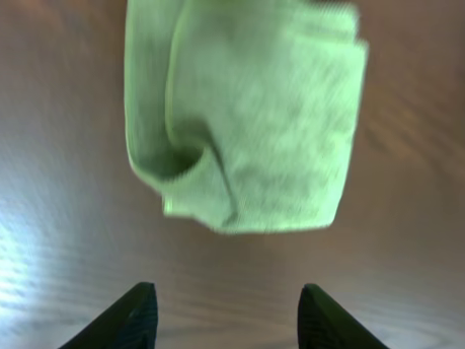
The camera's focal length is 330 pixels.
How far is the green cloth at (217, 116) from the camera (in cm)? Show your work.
Real size ≈ 16.1 cm
Opposite edges: (126, 116), (357, 116)
Size in pixels = 357 - 126 = 231 px
Depth = focal length · real size / size in pixels = 330 · 16.1 / 231 = 23.0 cm
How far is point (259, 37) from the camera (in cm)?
22.0
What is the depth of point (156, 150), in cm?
21.4
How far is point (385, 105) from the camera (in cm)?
28.7
